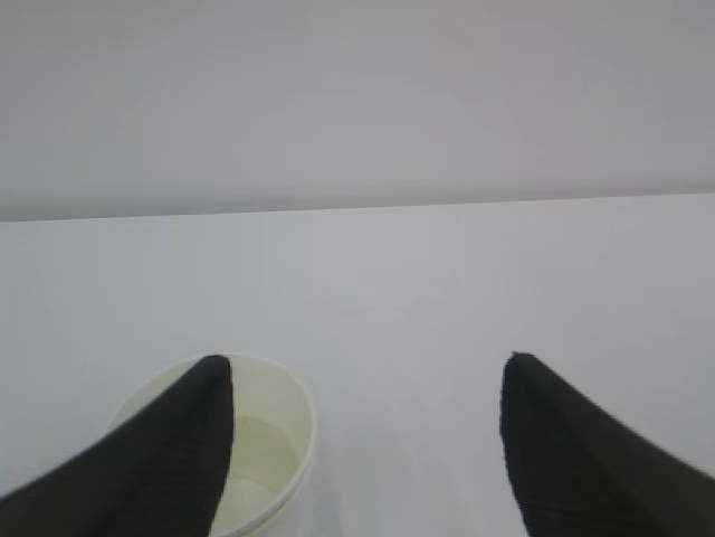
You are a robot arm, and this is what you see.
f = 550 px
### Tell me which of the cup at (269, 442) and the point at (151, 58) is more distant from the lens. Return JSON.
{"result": "point at (151, 58)"}

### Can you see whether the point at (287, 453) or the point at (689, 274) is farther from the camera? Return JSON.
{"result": "point at (689, 274)"}

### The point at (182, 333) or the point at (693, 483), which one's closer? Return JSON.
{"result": "point at (693, 483)"}

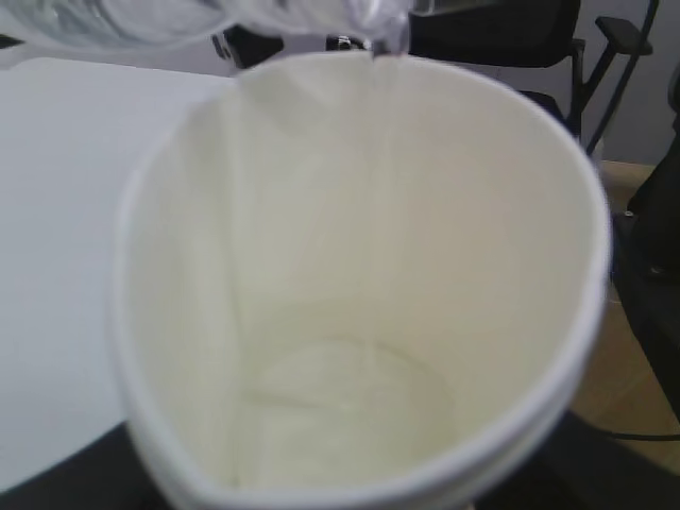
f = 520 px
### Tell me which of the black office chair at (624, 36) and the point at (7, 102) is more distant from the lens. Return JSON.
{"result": "black office chair at (624, 36)"}

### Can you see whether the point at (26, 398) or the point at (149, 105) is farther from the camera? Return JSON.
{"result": "point at (149, 105)"}

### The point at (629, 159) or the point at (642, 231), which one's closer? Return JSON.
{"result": "point at (642, 231)"}

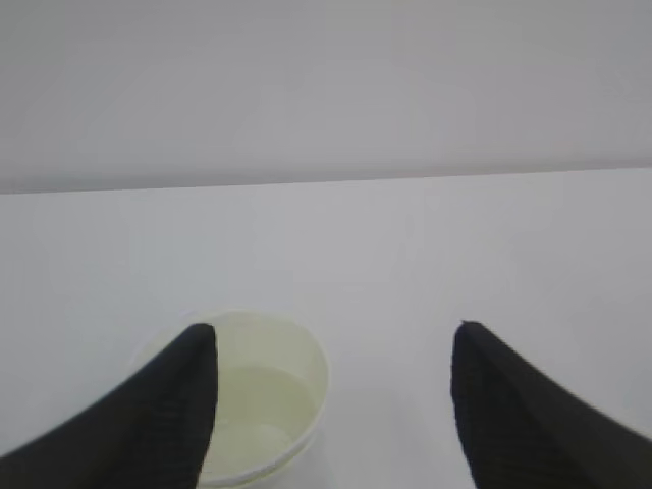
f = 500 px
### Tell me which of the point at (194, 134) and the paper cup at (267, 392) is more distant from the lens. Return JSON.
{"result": "point at (194, 134)"}

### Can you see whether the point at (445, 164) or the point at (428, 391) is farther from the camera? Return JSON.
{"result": "point at (445, 164)"}

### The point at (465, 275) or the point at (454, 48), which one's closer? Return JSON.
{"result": "point at (465, 275)"}

